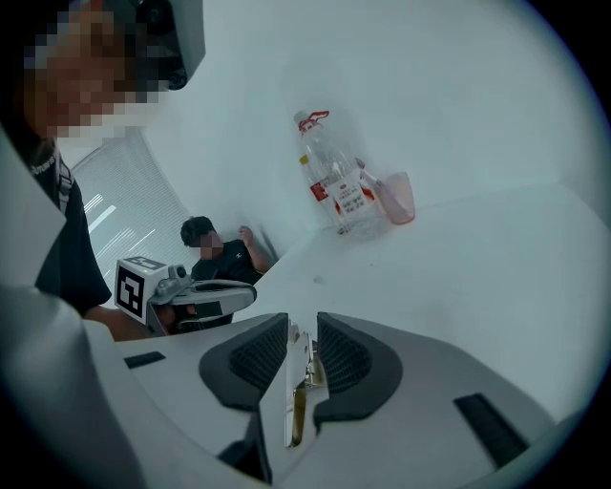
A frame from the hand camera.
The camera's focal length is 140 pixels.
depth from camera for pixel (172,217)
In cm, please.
It's 96.3cm away.
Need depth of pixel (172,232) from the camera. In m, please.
Looks like 0.959m.
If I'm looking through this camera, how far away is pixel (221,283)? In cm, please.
Depth: 19.8cm.
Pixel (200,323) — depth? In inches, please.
I'd estimate 6.1in.
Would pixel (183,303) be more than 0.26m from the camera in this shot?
no
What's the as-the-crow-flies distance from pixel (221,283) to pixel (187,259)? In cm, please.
It comes to 118.1cm.
